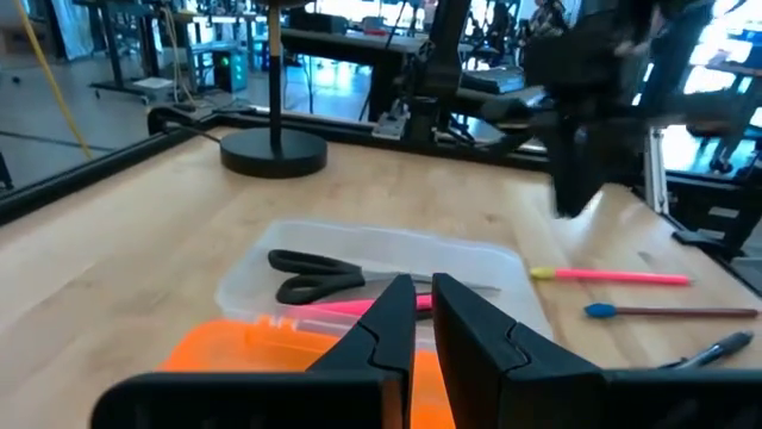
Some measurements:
> From the viewpoint of someone standing in front of the camera but facing toward the lens, on which side, right or left, does the pink pen at (543, 273) sit relative to the black pen at (729, 346)?
right
> After turning the image 90 degrees counterclockwise, is the black pen at (729, 346) above or below the pink pen at (543, 273)?
above
> In a y-up frame laid over the photo, is the y component of the offset vector from the black pen at (729, 346) toward the pink pen at (543, 273) positive or negative?
positive
> If pixels are streamed from the bottom row upward, does the black pen at (729, 346) arrive after the pink pen at (543, 273)?
no
